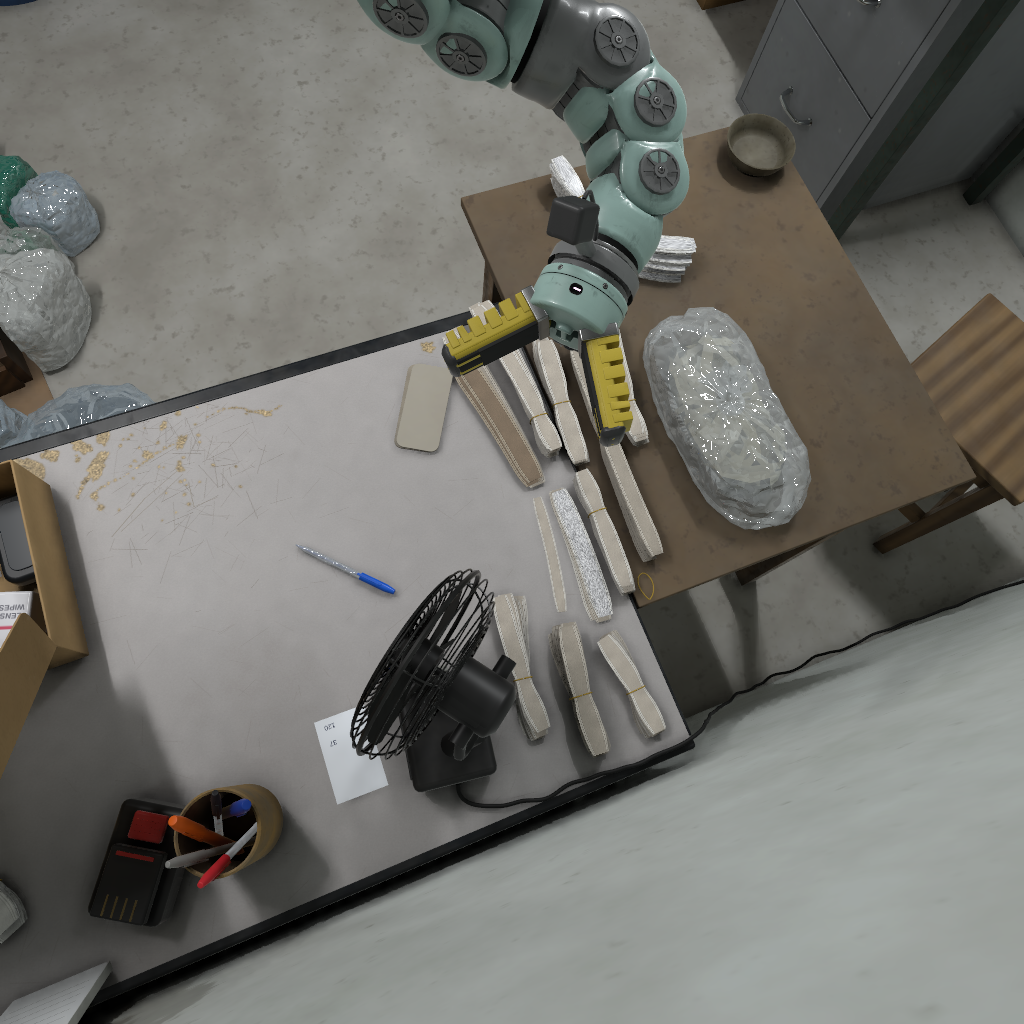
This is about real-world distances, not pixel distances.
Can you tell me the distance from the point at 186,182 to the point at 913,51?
69.58 inches

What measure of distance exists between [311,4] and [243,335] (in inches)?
43.63

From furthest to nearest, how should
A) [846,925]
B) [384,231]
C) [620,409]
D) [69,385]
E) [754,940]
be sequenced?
1. [384,231]
2. [69,385]
3. [620,409]
4. [754,940]
5. [846,925]

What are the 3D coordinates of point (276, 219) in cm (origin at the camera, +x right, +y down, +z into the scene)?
(-61.9, -76.9, 199.7)

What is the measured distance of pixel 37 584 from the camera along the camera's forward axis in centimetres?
84.9

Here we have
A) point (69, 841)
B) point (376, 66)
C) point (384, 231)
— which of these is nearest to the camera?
point (69, 841)

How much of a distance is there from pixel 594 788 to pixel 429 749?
20.8 cm

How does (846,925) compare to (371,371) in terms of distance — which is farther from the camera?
(371,371)

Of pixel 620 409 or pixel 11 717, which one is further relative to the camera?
pixel 11 717

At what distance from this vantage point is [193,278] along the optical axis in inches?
75.80

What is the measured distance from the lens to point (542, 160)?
2.124 meters

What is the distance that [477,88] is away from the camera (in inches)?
85.96

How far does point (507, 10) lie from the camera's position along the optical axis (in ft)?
1.670

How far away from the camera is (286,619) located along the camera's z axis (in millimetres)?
947

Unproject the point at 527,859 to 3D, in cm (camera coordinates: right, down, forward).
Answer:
(1.5, 33.5, 73.3)

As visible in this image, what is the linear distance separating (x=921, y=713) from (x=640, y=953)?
1.412 feet

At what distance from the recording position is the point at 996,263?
213.9cm

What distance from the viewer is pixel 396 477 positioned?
1.015 m

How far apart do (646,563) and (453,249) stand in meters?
1.306

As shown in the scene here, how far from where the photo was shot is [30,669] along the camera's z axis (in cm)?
75.0

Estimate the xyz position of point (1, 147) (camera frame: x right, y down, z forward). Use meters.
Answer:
(-1.343, -0.959, 1.998)

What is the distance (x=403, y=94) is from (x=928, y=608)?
6.406ft

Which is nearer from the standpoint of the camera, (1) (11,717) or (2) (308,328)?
(1) (11,717)
